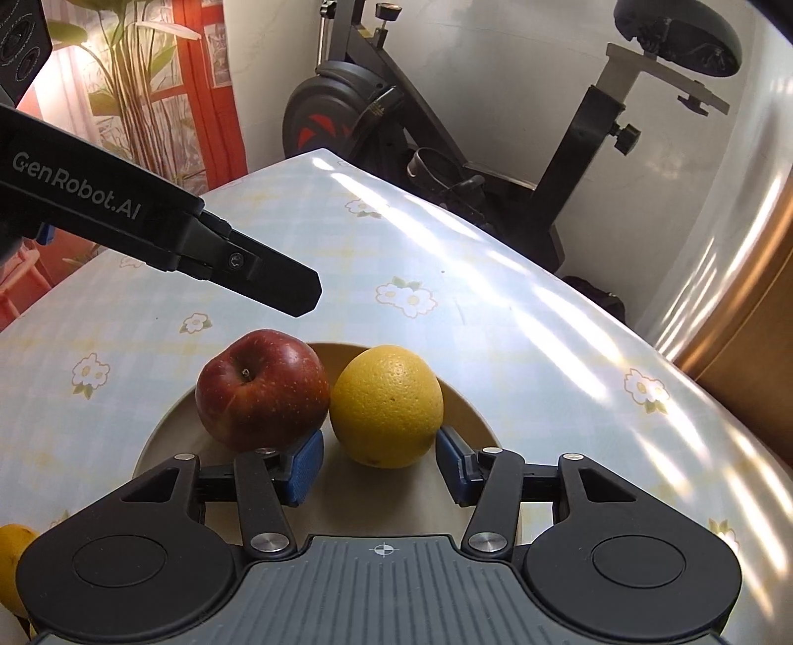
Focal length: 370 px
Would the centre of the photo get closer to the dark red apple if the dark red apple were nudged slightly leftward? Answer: no
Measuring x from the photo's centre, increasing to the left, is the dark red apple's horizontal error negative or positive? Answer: positive
